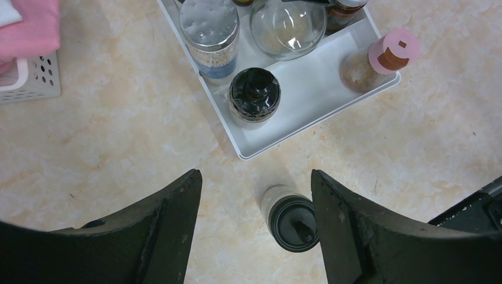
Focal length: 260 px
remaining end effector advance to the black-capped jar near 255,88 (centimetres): 14
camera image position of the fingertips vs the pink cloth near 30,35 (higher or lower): lower
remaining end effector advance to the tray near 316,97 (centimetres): 24
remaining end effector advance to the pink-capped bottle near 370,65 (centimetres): 21
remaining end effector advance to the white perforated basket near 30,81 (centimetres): 17
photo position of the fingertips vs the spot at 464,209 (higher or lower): higher
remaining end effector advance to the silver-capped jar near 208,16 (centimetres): 17
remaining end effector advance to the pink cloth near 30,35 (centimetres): 19
